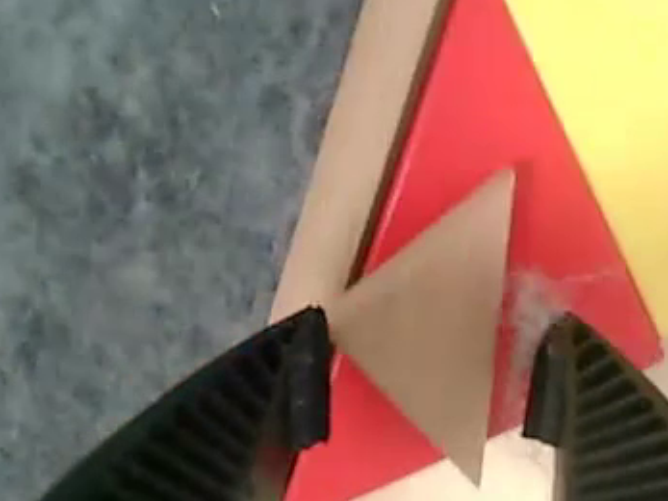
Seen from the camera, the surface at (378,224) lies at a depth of 14.0 cm.
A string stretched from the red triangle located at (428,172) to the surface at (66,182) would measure 5.9 cm.
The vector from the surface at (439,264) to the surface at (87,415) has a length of 7.1 cm.
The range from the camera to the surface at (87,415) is 15.8 cm.
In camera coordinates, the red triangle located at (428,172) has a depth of 13.4 cm.
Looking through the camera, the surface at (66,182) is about 14.5 cm away.
